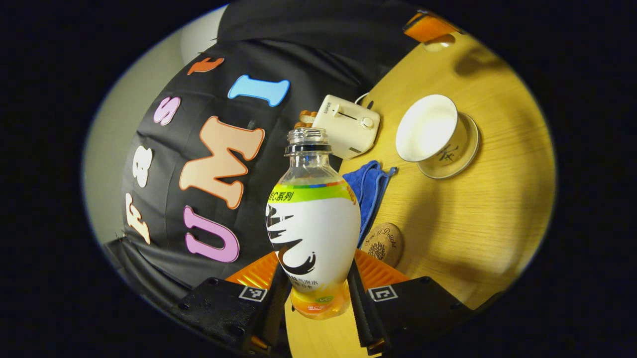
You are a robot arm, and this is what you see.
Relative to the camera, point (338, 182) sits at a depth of 9.9 cm.
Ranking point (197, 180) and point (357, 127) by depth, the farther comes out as point (197, 180).
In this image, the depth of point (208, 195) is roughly 56.0 cm.
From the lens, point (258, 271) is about 9.2 cm away.
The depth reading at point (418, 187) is 19.2 cm.
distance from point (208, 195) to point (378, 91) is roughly 85.5 cm
